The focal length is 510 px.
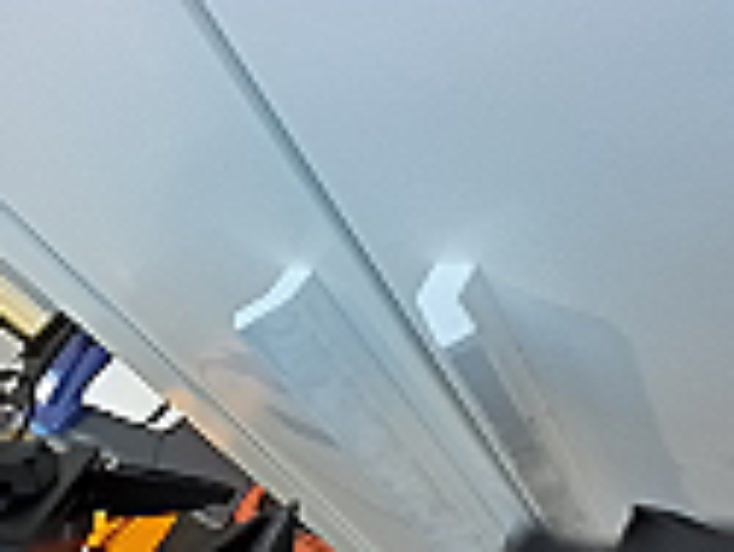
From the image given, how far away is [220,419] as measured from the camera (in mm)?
455

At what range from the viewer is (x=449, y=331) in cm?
13.1

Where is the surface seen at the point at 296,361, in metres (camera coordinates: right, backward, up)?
(-0.027, -0.194, -0.032)

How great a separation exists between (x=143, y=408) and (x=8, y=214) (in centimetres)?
80.1

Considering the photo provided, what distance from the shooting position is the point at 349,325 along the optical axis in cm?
19.5

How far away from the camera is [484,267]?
0.138 meters

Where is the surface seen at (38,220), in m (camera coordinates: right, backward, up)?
(-0.203, -0.319, 0.035)

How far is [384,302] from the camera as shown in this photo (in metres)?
0.176

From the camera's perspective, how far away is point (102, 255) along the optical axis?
30.3cm

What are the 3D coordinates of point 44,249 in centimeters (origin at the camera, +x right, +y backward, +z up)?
(-22.0, -35.1, 1.8)

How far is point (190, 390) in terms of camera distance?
17.03 inches

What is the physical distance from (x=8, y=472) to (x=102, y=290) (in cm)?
14.6

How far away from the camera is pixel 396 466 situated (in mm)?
226

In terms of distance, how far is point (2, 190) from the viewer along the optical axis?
0.312m
